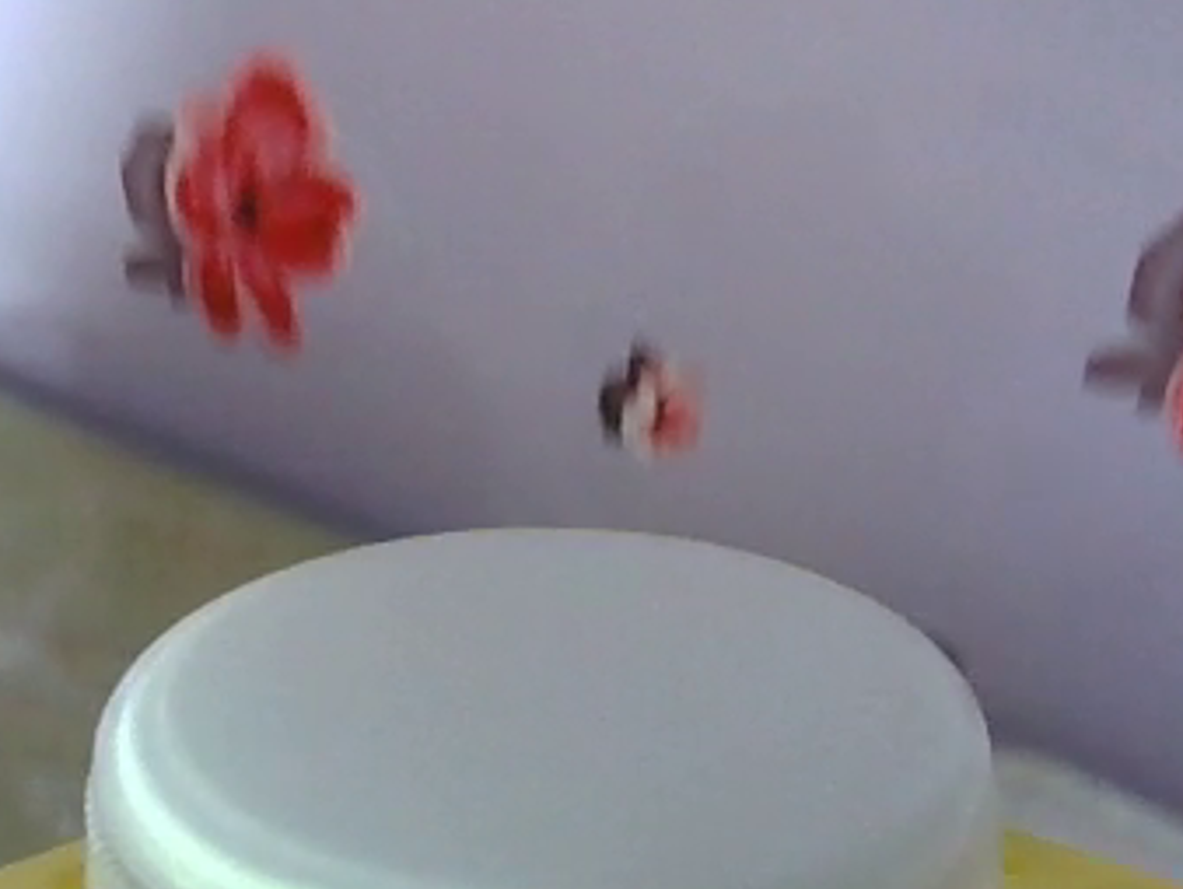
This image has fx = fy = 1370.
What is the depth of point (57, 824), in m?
0.412
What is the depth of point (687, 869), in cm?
6.2
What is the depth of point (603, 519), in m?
0.509
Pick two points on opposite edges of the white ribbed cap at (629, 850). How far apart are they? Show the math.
Real size ≈ 4.7 cm
Endpoints: (89, 850), (999, 850)
Size in pixels = 999 − 89 = 910 px
